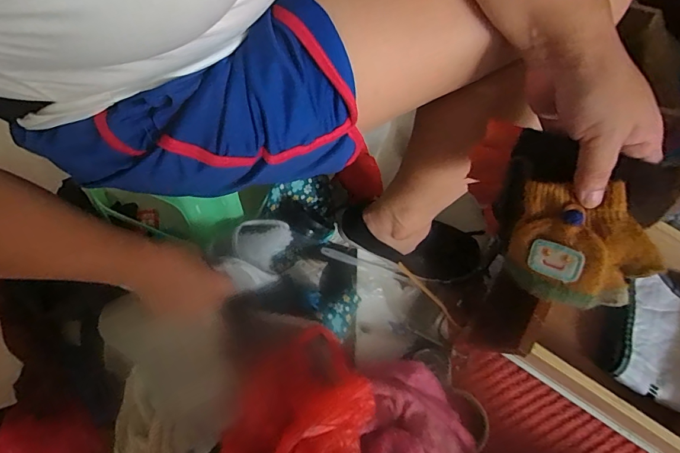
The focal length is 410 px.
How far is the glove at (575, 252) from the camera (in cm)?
29.6
